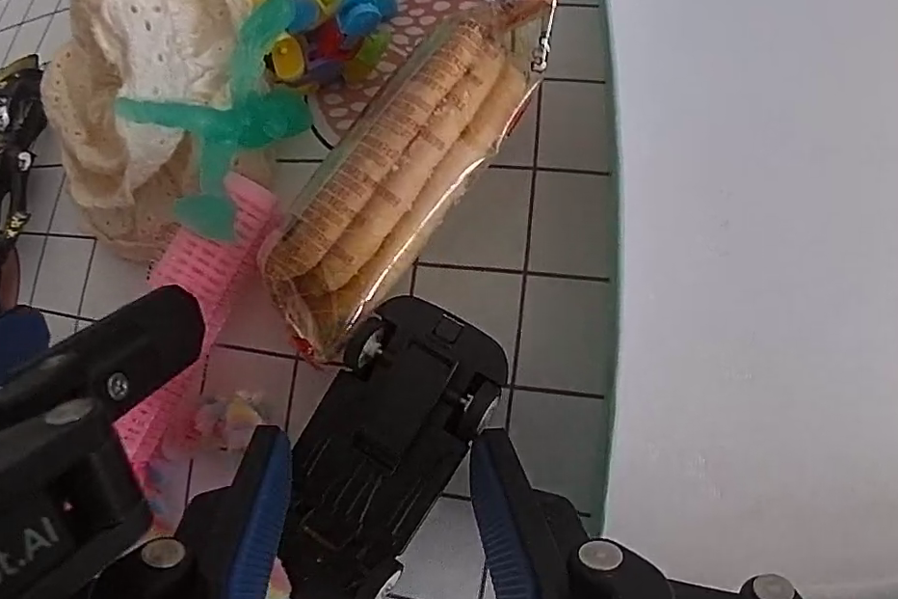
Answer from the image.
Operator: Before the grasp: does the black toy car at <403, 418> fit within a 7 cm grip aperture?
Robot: yes
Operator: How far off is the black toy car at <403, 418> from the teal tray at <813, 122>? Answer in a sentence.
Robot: The distance from the teal tray at <813, 122> to the black toy car at <403, 418> is 13.9 cm.
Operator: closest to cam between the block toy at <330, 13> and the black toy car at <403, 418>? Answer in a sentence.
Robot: Of the block toy at <330, 13> and the black toy car at <403, 418>, the shallower in depth is the black toy car.
